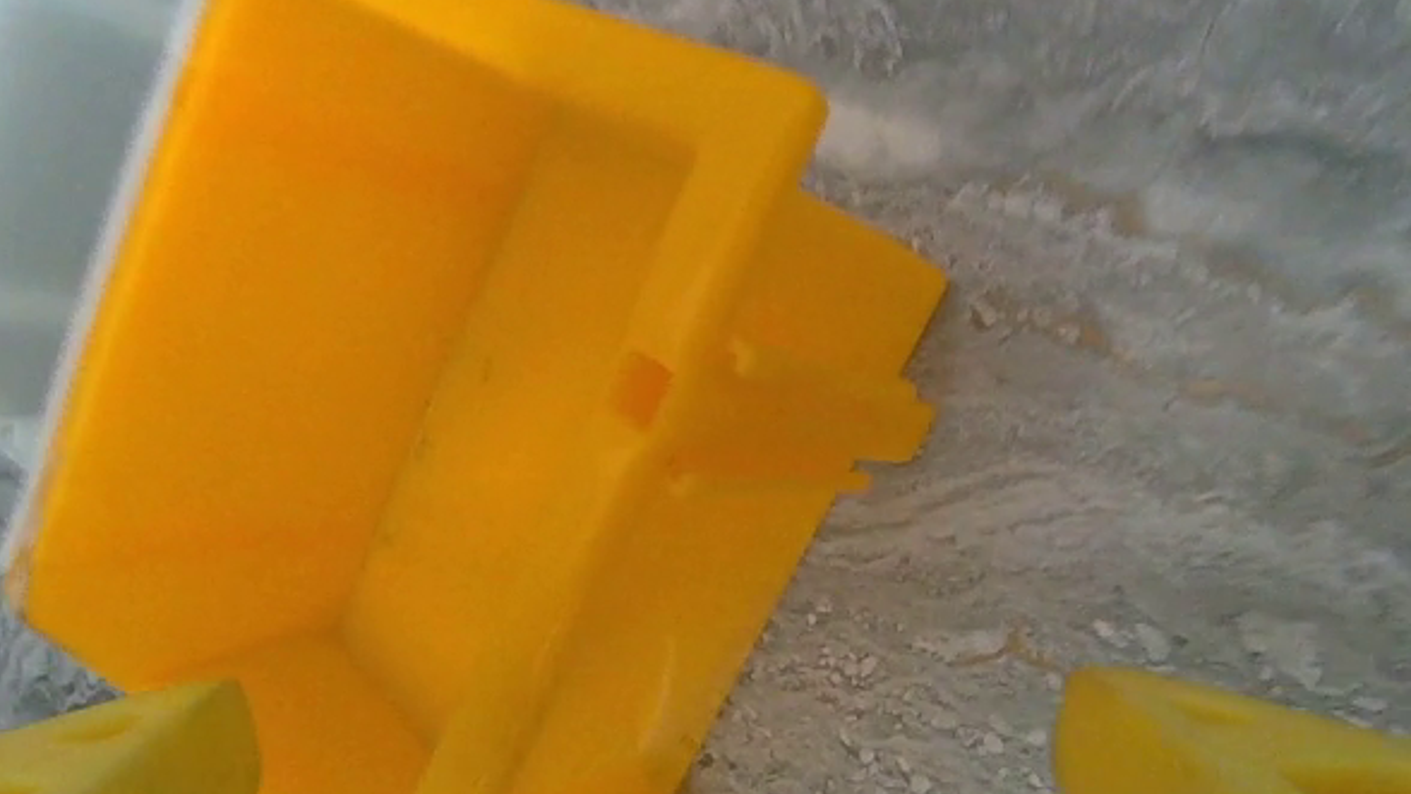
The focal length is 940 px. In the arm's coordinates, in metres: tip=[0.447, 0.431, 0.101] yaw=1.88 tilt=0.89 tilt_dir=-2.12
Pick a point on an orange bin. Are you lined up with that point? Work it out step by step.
Orange bin: pixel (485, 382)
Going straight down, the gripper lands at: (948, 646)
Offset right in the image ≈ -0.101 m
Offset up in the image ≈ 0.055 m
Image right, in the arm's axes = (cos(yaw), sin(yaw)) = (cos(1.88), sin(1.88)) = (-0.304, 0.953)
Image up, in the arm's axes = (-sin(yaw), cos(yaw)) = (-0.953, -0.304)
Move = offset right · image right + offset up · image up = -0.101 · (-0.304, 0.953) + 0.055 · (-0.953, -0.304) = (-0.022, -0.113) m
New position = tip + move = (0.447, 0.431) + (-0.022, -0.113) = (0.425, 0.318) m
Distance to move = √((-0.022)² + (-0.113)²) = 0.115 m
Lined up (within 0.02 m)? 0.115 ≥ 0.02, so no
